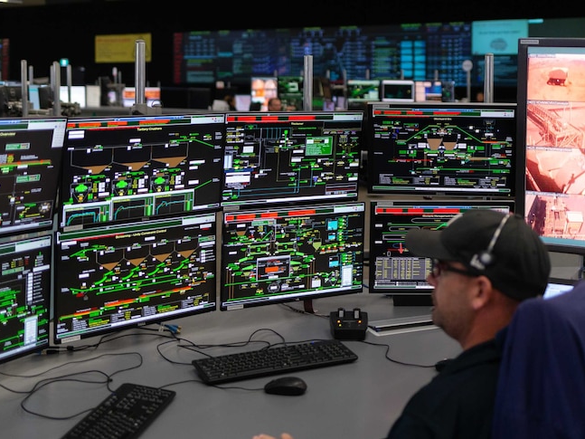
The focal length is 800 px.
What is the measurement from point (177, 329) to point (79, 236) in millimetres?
486

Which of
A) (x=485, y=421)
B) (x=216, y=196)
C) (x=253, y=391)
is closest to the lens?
(x=485, y=421)

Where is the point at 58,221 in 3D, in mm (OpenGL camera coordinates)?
(-648, -5, -2192)

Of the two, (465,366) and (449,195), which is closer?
(465,366)

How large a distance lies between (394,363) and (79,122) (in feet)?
3.70

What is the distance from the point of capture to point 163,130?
2.37m

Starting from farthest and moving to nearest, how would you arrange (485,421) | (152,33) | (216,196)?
1. (152,33)
2. (216,196)
3. (485,421)

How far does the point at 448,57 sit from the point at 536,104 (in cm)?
936

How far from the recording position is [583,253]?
2706 mm

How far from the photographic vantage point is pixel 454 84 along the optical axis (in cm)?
1110

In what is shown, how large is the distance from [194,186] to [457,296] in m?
1.16

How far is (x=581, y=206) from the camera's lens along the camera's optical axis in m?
2.71

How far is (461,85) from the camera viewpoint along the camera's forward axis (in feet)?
38.9

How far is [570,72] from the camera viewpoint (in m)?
2.69

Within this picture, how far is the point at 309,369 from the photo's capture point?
7.32ft

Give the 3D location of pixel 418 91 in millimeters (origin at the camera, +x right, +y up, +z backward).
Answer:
(1668, 1693, -10573)

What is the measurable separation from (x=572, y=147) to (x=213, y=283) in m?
1.29

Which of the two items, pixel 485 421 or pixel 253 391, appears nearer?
pixel 485 421

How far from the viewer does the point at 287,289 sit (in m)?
2.66

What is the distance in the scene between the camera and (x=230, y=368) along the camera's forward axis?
2.16 metres

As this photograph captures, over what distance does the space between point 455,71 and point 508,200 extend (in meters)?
9.24

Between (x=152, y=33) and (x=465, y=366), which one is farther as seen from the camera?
(x=152, y=33)

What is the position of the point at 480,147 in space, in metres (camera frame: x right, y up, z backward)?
(0.68, 0.26, -2.88)
